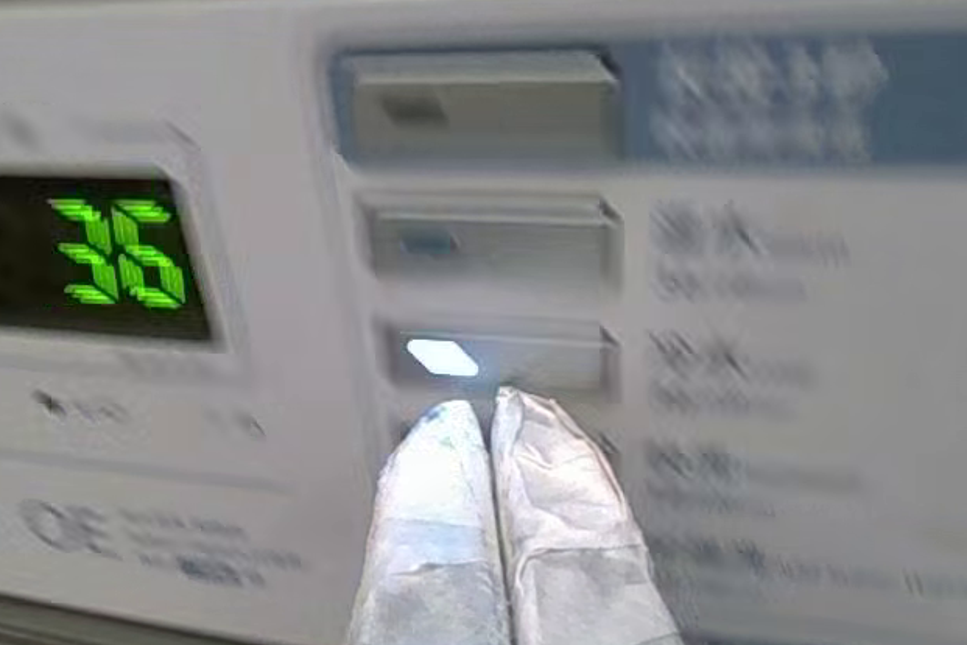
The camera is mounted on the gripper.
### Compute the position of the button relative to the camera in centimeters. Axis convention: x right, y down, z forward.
[0.3, -3.9, 10.9]

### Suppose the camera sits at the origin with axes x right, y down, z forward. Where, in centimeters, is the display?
[-5.2, -3.0, 14.3]

